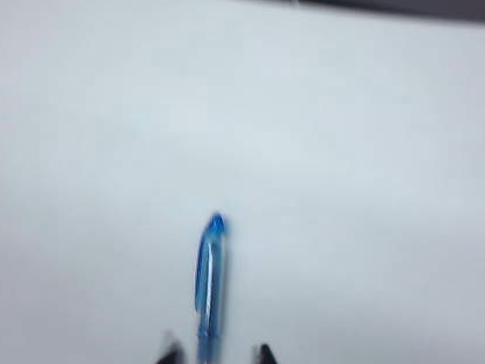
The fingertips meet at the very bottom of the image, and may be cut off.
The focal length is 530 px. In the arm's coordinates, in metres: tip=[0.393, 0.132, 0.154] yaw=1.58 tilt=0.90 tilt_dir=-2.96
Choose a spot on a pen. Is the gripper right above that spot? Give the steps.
Pen: at (209, 271)
Spot straight below the gripper: (330, 342)
Error right in the picture ≈ -0.068 m
Error up in the picture ≈ 0.035 m
Picture right, in the arm's axes = (cos(yaw), sin(yaw)) = (cos(1.58), sin(1.58)) = (-0.009, 1.000)
Picture up, in the arm's axes = (-sin(yaw), cos(yaw)) = (-1.000, -0.009)
Move = error right * picture right + error up * picture up = -0.068 * (-0.009, 1.000) + 0.035 * (-1.000, -0.009) = (-0.034, -0.068) m
New position = tip + move = (0.393, 0.132) + (-0.034, -0.068) = (0.359, 0.064) m
Length of the move = sqrt((-0.034)^2 + (-0.068)^2) = 0.076 m
Lined up (within 0.02 m)? 0.076 >= 0.02, so no
